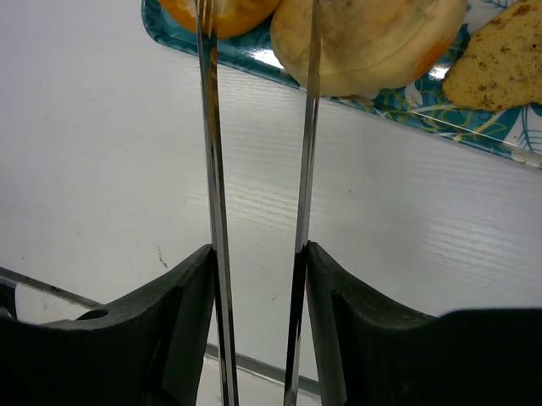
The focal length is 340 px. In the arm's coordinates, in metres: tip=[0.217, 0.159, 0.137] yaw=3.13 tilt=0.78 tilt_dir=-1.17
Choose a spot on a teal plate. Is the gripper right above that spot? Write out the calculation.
Teal plate: pixel (509, 134)
Spot straight below the gripper: (320, 207)
Error right in the image ≈ 0.115 m
Error up in the image ≈ 0.050 m
Image right, in the arm's axes = (cos(yaw), sin(yaw)) = (cos(3.13), sin(3.13)) = (-1.000, 0.012)
Image up, in the arm's axes = (-sin(yaw), cos(yaw)) = (-0.012, -1.000)
Move = error right · image right + error up · image up = 0.115 · (-1.000, 0.012) + 0.050 · (-0.012, -1.000) = (-0.116, -0.049) m
Goal = tip + move = (0.217, 0.159) + (-0.116, -0.049) = (0.101, 0.110) m
Length of the move = √((-0.116)² + (-0.049)²) = 0.126 m
Lined up (within 0.02 m)? 0.126 ≥ 0.02, so no
